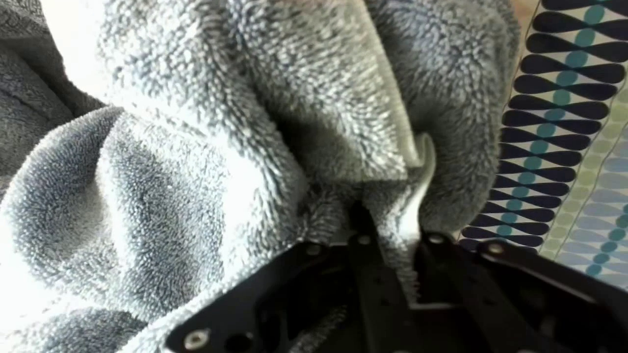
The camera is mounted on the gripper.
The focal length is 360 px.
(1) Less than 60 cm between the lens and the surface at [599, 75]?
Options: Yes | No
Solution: Yes
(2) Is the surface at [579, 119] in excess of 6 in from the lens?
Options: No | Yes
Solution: Yes
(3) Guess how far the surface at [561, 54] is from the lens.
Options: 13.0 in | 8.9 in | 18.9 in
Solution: 13.0 in
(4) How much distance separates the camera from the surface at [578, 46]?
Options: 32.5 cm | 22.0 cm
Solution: 32.5 cm
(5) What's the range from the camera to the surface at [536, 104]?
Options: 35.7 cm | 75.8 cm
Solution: 35.7 cm
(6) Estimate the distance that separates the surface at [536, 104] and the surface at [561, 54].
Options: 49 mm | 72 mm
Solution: 49 mm
